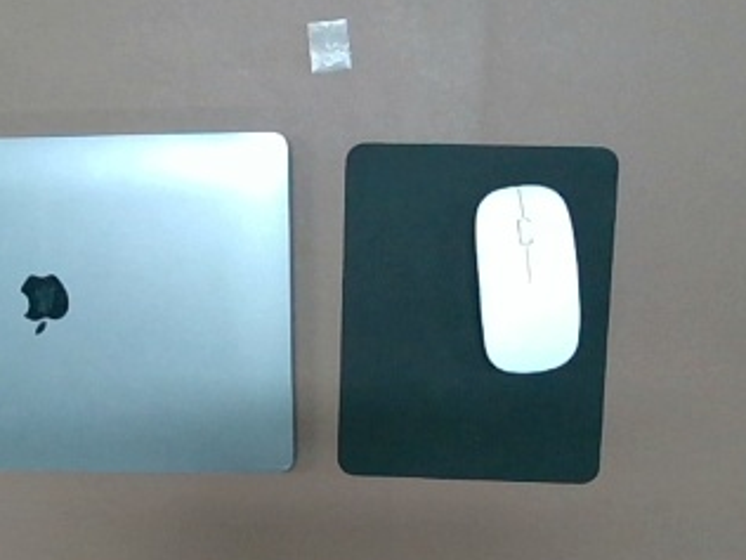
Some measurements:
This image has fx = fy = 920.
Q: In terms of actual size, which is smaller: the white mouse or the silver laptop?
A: The white mouse
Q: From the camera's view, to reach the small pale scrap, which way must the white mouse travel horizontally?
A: Left
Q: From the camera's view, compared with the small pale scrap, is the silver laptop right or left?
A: Left
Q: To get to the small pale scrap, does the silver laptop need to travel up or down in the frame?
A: Up
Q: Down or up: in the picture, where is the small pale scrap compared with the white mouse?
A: Up
